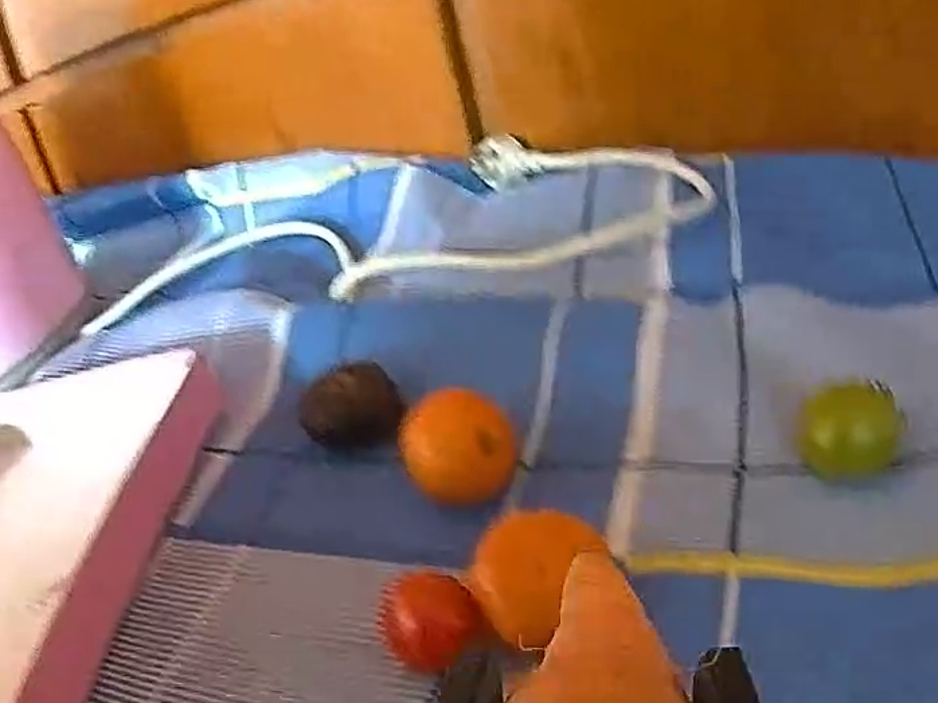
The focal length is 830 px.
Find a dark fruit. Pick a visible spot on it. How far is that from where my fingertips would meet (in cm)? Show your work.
Where the fingertips would meet: pixel (600, 675), depth: about 12.9 cm
Dark fruit: pixel (355, 405), depth: about 31.2 cm
Ahead = object depth - fingertip depth = 31.2 - 12.9 = 18.3 cm
Right of the fingertips: about -9.4 cm
Down from the fingertips: about -5.3 cm
Distance = sqrt(ahead^2 + right^2 + down^2) = sqrt(18.3^2 + (-9.4)^2 + (-5.3)^2) = 21.2 cm
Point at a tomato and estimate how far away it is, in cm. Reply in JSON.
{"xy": [429, 617], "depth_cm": 22.1}
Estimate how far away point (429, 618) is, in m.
0.220
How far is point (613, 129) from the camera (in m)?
0.489
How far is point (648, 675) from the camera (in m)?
0.104
